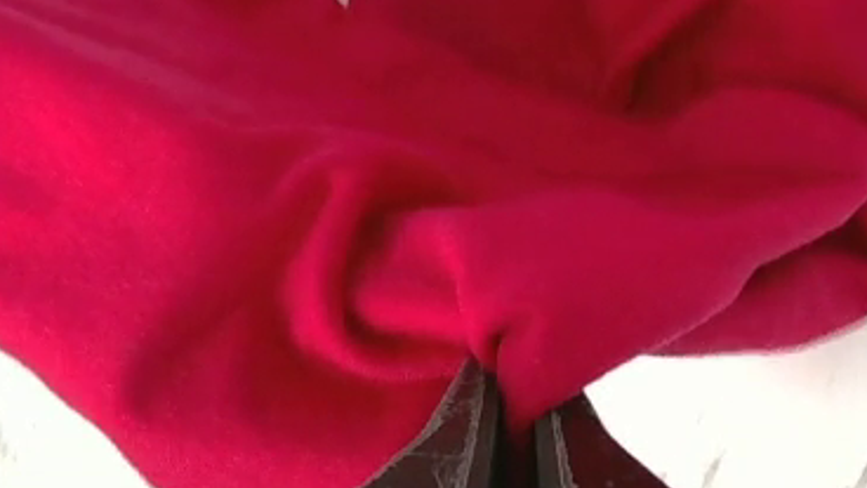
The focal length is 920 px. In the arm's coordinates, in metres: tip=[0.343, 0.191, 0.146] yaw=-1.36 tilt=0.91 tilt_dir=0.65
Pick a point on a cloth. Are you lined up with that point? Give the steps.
Cloth: pixel (559, 62)
Where the gripper would land, going straight down: (743, 297)
Gap right in the picture ≈ -0.047 m
Gap up in the picture ≈ 0.067 m
Picture right, in the arm's axes = (cos(yaw), sin(yaw)) = (cos(-1.36), sin(-1.36)) = (0.209, -0.978)
Picture up, in the arm's axes = (-sin(yaw), cos(yaw)) = (0.978, 0.209)
Move = gap right × picture right + gap up × picture up = -0.047 × (0.209, -0.978) + 0.067 × (0.978, 0.209) = (0.056, 0.060) m
Target = tip + move = (0.343, 0.191) + (0.056, 0.060) = (0.399, 0.251) m
Distance to move = √(0.056² + 0.060²) = 0.082 m
Lined up (within 0.02 m)? 0.082 ≥ 0.02, so no
